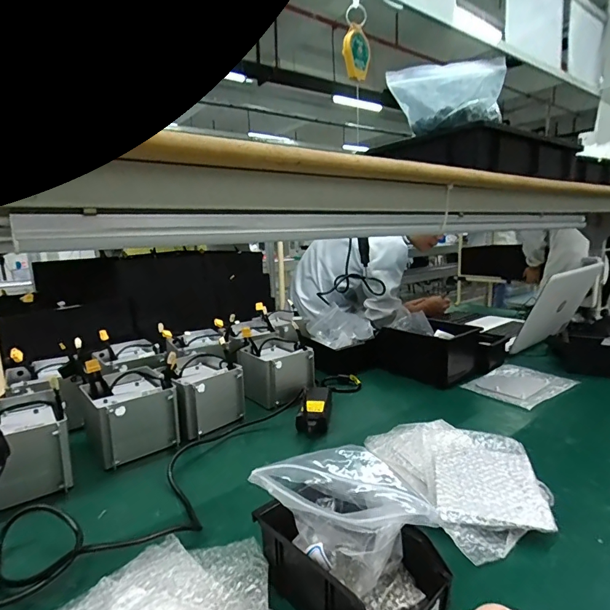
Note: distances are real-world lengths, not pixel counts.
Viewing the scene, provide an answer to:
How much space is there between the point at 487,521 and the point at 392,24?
2.056 meters

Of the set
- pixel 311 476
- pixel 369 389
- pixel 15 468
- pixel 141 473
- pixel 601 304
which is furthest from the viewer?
pixel 601 304

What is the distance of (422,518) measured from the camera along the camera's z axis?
0.345m

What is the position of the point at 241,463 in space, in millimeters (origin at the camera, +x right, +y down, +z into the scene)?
(-104, 258, 647)

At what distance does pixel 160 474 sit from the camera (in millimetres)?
616

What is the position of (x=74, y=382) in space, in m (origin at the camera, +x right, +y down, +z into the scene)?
(-0.427, 0.144, 0.736)

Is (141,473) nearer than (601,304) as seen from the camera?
Yes

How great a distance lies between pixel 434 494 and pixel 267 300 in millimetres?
1380

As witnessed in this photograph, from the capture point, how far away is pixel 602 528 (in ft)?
1.560

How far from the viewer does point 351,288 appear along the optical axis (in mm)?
1464

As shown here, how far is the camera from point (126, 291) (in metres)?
1.266

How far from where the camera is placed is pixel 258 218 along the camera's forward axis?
1.382 feet

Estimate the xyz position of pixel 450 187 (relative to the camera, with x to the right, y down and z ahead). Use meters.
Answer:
(0.221, -0.179, 0.604)

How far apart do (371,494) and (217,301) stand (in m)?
1.232

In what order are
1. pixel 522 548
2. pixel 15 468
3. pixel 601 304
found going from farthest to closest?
1. pixel 601 304
2. pixel 15 468
3. pixel 522 548

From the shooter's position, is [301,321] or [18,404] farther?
[301,321]

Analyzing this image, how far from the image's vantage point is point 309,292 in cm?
150.3

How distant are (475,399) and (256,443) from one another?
0.481 meters

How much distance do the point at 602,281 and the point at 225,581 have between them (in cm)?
151.3

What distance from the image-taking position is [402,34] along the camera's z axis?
179.5cm

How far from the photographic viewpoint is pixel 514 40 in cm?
127.4

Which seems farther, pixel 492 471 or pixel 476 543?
pixel 492 471

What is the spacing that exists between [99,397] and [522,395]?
830mm
